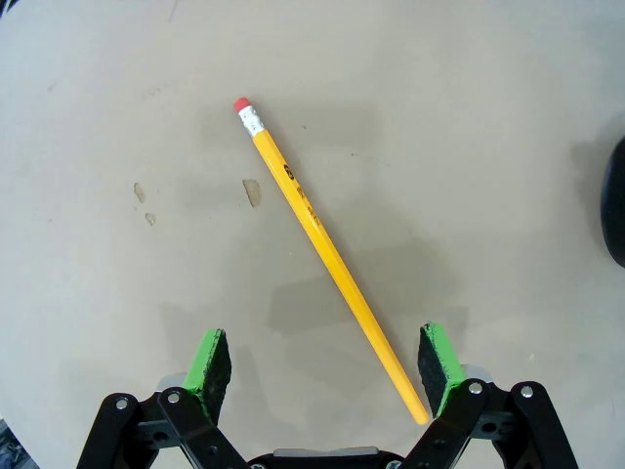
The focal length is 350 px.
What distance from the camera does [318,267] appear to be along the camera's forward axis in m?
0.152

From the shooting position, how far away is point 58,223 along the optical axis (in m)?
0.161

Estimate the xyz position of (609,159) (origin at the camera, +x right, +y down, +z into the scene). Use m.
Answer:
(0.147, -0.039, 0.127)

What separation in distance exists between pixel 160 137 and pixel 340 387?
0.146m

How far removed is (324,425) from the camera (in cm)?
17.2

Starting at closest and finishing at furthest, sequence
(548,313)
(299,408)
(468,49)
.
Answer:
(468,49) → (548,313) → (299,408)

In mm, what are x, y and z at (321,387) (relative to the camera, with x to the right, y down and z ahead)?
(5, 73, 166)

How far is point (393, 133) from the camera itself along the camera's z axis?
137 mm

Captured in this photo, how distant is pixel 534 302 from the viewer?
146mm

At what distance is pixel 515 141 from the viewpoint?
0.132 meters

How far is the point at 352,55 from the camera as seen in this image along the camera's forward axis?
0.131 m

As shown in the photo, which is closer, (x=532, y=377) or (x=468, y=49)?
(x=468, y=49)

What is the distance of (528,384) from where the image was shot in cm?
8.7

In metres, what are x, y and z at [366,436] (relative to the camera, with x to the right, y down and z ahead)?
(0.030, 0.107, 0.171)

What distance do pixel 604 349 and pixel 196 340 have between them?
0.230m

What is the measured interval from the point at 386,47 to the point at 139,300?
0.546 ft

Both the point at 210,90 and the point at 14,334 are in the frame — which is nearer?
the point at 210,90

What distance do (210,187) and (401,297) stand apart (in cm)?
9.7

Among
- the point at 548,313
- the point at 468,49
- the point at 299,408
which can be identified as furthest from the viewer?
the point at 299,408

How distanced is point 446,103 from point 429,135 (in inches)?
0.64

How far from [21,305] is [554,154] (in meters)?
0.319

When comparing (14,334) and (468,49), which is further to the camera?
(14,334)

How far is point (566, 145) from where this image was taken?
129 mm
